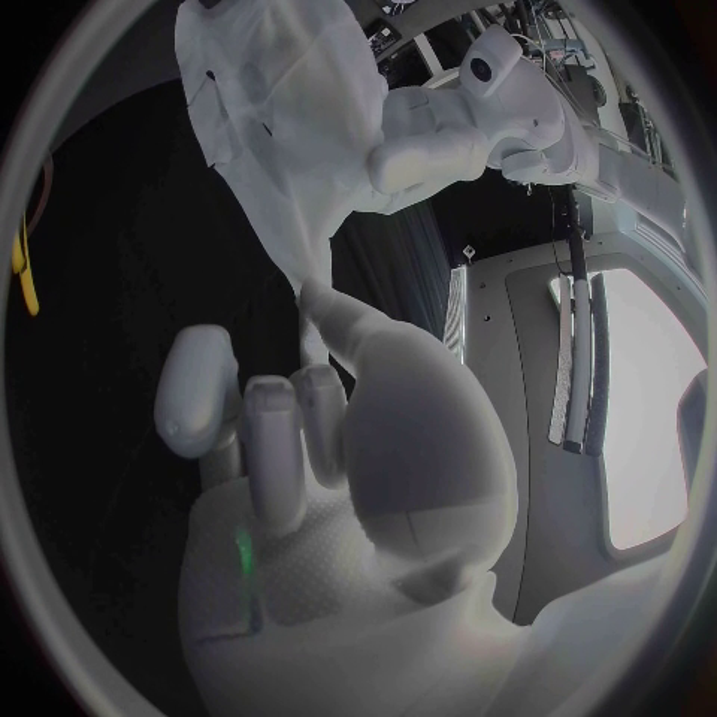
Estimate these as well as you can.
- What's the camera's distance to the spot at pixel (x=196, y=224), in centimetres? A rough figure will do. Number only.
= 37
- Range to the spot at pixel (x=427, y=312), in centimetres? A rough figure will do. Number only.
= 160
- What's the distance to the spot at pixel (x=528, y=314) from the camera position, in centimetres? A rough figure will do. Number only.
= 151
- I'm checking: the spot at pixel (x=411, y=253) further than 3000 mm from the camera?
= no
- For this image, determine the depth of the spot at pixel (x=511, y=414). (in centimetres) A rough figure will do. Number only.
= 118
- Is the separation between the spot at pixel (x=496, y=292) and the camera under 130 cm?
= no
